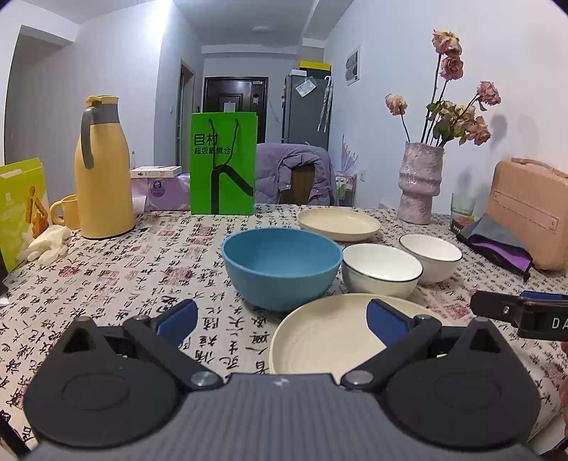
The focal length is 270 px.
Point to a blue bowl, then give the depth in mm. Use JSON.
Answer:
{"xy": [280, 266], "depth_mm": 398}

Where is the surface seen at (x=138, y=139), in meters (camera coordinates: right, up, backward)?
(-1.613, 1.088, -2.526)

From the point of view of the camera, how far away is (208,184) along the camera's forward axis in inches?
27.00

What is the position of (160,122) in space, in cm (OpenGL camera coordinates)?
(-143.8, 134.7, -269.8)

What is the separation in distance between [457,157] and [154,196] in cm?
119.2

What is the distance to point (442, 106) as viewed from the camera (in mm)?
529

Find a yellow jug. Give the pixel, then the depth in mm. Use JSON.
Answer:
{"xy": [103, 170], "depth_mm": 457}

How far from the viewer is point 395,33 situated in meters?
1.309

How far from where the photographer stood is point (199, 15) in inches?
102.13

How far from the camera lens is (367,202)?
2014 mm

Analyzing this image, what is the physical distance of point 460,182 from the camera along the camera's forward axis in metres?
0.934

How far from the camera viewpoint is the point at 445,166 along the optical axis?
3.413 feet

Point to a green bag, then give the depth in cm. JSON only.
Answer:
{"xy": [223, 163], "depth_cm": 67.1}

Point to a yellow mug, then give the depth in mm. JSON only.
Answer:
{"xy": [67, 211], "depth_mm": 524}

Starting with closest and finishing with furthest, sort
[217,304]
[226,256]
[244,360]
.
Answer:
1. [244,360]
2. [226,256]
3. [217,304]

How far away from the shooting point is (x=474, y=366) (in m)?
0.052

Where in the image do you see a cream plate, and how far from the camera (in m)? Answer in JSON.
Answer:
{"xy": [326, 337], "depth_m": 0.266}

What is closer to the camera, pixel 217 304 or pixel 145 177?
pixel 217 304

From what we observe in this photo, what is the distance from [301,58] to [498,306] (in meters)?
4.315

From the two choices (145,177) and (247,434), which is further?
(145,177)

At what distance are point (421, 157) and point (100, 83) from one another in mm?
3370

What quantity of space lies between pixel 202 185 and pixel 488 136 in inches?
31.61
